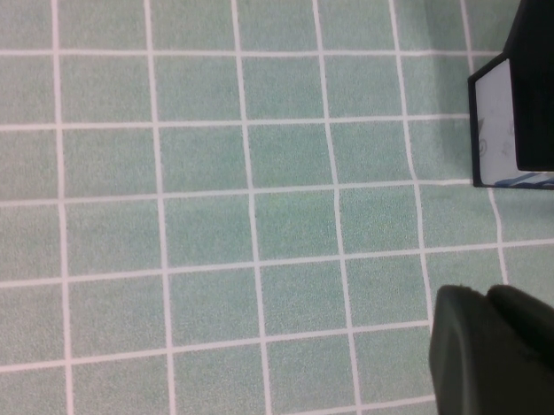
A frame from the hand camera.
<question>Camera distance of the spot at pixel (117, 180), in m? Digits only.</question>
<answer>0.268</answer>
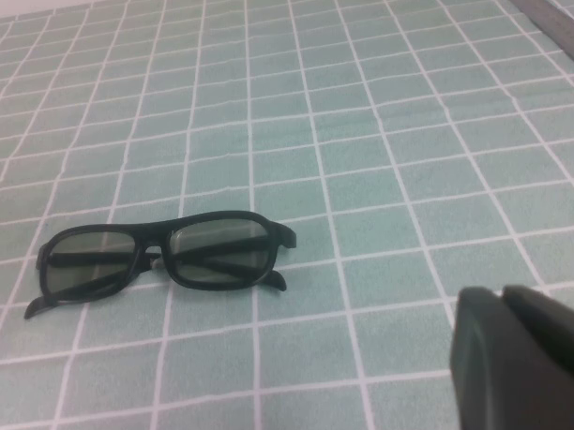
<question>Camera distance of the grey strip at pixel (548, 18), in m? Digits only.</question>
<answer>0.528</answer>
